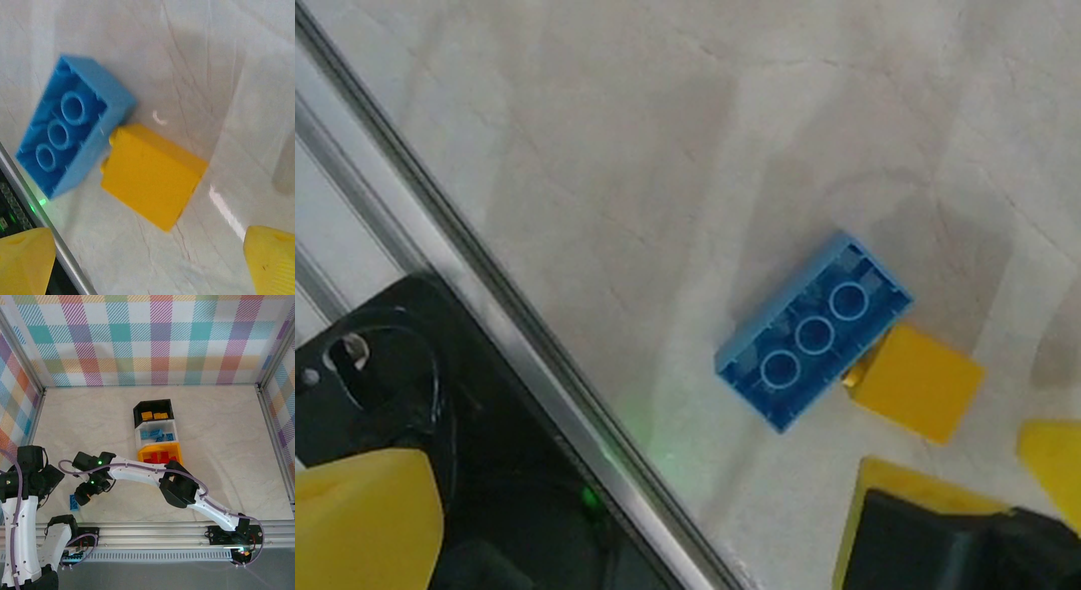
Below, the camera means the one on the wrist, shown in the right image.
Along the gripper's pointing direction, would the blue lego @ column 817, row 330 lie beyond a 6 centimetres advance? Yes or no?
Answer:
yes
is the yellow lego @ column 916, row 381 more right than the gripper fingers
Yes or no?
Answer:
yes
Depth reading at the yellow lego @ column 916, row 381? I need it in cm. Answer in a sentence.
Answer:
The range from the camera to the yellow lego @ column 916, row 381 is 27.3 centimetres.
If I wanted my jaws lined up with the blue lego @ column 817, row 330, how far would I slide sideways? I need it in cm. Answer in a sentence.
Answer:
The TCP must translate sideways to align with the blue lego @ column 817, row 330, by 0.9 centimetres right.
